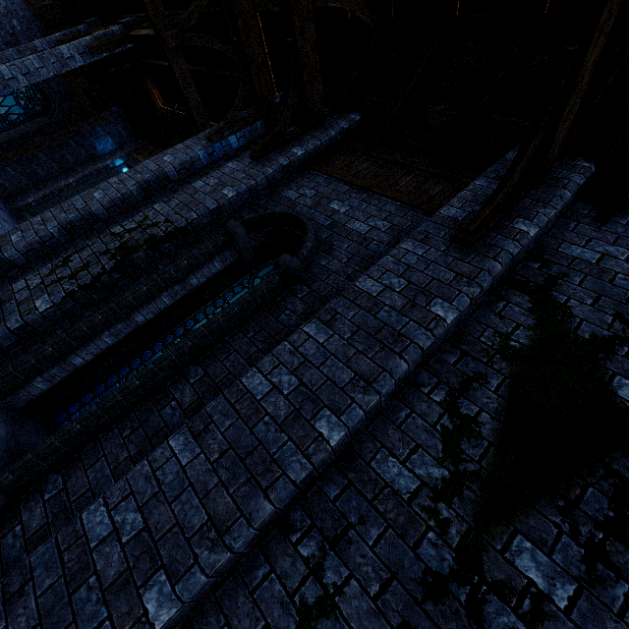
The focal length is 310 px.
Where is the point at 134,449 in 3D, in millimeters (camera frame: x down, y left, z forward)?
(1248, 1665, 2904)

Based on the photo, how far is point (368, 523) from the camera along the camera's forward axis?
7.36 ft

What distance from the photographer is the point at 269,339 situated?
3.41 meters

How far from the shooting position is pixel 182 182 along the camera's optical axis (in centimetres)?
620

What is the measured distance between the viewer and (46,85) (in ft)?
46.9

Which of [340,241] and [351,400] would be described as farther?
[340,241]

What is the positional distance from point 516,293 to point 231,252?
11.6 feet

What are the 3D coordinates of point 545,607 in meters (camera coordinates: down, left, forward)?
(1.72, -1.35, 1.84)

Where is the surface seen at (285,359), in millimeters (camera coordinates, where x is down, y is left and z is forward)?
(409, 265, 2879)

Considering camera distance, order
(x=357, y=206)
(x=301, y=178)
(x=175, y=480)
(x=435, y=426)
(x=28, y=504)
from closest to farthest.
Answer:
(x=175, y=480) < (x=435, y=426) < (x=28, y=504) < (x=357, y=206) < (x=301, y=178)

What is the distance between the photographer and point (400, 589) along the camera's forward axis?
2000 mm

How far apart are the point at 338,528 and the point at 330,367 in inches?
46.5

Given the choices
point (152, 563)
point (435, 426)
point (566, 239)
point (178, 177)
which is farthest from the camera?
point (178, 177)

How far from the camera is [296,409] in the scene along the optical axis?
8.41 feet

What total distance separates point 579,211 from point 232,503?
481 cm

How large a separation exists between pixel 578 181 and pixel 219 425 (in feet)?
15.6

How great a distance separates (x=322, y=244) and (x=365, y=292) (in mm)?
1332

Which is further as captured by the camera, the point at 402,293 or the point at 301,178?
the point at 301,178

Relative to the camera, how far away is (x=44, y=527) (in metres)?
2.62

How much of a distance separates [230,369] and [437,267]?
7.82 feet

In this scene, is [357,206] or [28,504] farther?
[357,206]

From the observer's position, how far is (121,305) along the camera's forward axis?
3871 millimetres

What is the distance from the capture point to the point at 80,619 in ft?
6.44
